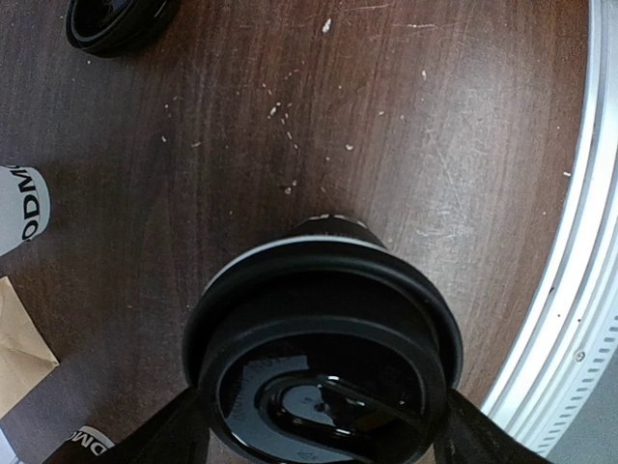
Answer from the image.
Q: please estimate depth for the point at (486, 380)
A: That's 0.220 meters.
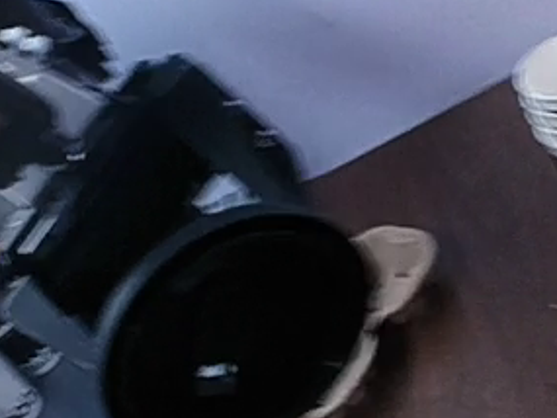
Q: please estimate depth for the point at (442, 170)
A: That's 0.740 meters.
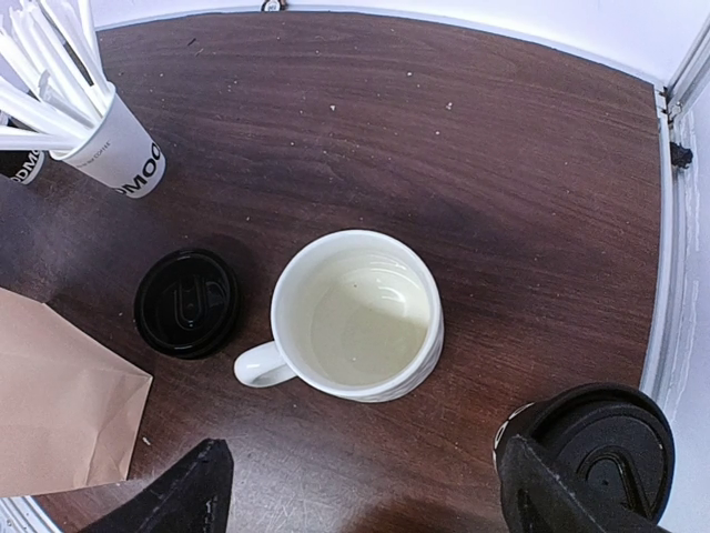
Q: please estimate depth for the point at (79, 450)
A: That's 0.202 meters.
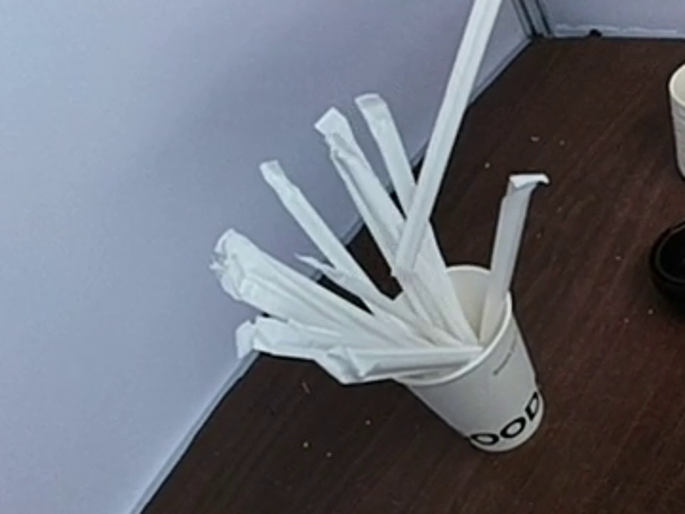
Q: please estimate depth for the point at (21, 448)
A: That's 0.527 meters.
